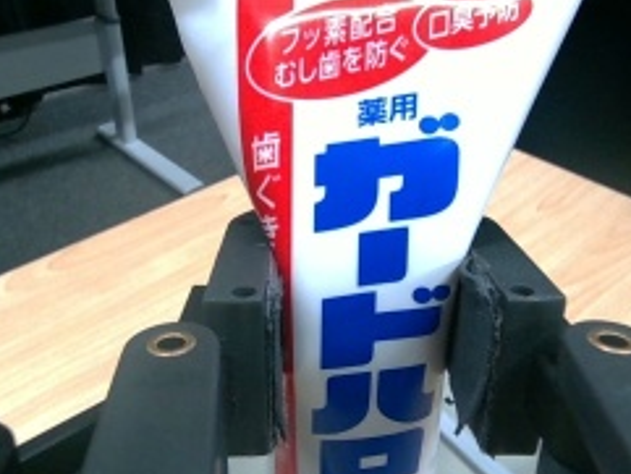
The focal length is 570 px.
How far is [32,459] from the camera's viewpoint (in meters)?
0.064

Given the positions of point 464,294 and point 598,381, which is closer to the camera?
point 598,381

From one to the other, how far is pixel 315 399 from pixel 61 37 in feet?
5.477

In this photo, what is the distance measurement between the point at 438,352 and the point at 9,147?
197.6 cm

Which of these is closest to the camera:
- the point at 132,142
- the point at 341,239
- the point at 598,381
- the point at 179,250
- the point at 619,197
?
the point at 598,381

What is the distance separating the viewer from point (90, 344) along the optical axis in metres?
0.316

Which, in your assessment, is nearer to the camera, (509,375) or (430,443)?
(509,375)

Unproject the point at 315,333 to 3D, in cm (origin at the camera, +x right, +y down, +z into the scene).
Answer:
(0.0, 1.6, 9.3)

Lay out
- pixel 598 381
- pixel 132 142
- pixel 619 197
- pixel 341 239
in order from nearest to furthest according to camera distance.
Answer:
pixel 598 381 → pixel 341 239 → pixel 619 197 → pixel 132 142

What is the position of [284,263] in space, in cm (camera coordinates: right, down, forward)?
(-0.5, 0.4, 9.0)

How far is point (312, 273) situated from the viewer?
0.295 ft

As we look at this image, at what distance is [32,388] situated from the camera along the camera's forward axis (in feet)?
0.951

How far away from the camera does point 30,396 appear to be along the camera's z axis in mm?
286

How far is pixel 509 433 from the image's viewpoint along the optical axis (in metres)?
0.085

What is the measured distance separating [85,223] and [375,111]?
5.061 ft

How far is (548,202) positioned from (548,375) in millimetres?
415

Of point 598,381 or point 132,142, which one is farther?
point 132,142

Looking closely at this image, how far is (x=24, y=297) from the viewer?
13.52 inches

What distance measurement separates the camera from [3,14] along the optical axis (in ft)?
5.481

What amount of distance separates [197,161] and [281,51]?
5.709 feet

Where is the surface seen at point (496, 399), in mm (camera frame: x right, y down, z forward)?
(27, 24, 83)

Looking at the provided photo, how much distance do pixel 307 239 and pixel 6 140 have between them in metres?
2.022

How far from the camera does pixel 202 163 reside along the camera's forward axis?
1759mm
